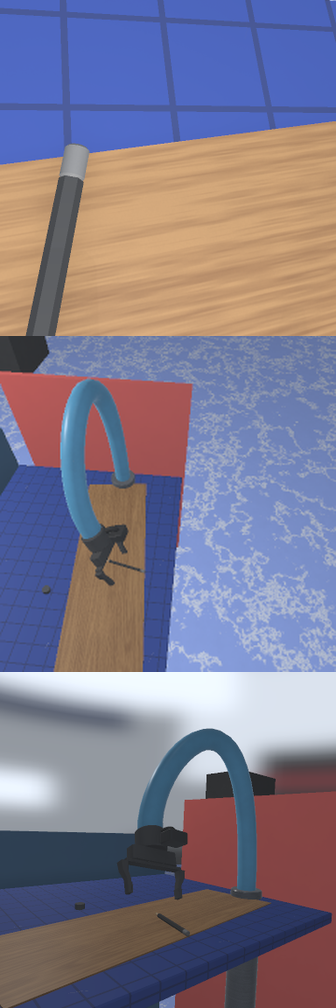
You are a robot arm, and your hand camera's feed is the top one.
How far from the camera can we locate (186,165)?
6.91 inches

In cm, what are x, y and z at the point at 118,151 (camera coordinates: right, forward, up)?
(-2.0, 17.0, 0.7)

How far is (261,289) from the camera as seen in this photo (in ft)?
0.55

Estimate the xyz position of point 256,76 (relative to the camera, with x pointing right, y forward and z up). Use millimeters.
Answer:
(41, 202, 43)

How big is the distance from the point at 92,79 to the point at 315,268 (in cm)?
12.1

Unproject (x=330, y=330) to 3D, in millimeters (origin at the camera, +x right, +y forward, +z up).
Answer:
(62, 168, -63)

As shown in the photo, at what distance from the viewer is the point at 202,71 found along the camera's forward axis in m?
0.20

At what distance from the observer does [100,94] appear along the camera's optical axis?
17.9cm

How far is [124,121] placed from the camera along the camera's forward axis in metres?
0.18

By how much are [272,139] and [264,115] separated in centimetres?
1.3

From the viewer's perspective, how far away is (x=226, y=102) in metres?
0.19

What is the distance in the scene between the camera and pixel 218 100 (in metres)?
0.19

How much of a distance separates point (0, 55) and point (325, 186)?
149mm

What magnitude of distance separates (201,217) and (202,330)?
0.139 ft

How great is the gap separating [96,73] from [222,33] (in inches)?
2.59

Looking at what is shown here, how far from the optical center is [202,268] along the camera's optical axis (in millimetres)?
163

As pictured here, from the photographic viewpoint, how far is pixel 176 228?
0.17 m
